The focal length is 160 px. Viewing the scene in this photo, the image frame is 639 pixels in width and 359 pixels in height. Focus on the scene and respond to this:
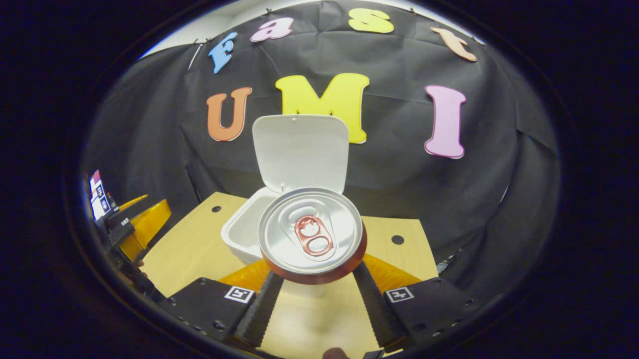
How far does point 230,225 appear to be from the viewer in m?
0.24

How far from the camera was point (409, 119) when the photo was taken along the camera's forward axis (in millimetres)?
422

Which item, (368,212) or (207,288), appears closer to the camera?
(207,288)

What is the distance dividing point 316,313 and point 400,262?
30.8 cm

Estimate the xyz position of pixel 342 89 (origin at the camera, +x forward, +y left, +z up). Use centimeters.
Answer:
(42.6, -8.2, 39.4)

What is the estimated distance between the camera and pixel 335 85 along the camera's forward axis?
1.387 ft

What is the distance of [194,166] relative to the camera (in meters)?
0.77

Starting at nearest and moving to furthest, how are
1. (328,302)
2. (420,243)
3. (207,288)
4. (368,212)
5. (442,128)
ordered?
(207,288) < (328,302) < (442,128) < (420,243) < (368,212)

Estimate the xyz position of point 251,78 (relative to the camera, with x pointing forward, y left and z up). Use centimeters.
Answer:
(45.5, 26.4, 53.6)

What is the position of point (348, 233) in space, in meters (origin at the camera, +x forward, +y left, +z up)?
(0.098, -0.019, -0.026)

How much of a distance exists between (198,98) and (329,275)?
98.3 centimetres

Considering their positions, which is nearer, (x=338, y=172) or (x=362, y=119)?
(x=338, y=172)

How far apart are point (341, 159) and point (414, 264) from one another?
17.33 inches

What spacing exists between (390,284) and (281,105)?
63.3cm

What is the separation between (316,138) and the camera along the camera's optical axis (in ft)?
0.82

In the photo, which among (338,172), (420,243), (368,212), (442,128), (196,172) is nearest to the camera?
(338,172)

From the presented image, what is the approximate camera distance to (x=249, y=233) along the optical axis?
0.28 meters

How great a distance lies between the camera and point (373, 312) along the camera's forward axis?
0.07 meters

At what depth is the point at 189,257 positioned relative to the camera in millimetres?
418

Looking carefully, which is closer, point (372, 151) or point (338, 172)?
point (338, 172)

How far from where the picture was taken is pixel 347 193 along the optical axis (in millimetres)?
631

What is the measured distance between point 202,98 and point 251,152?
0.47 m

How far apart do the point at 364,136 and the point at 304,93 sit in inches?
10.60
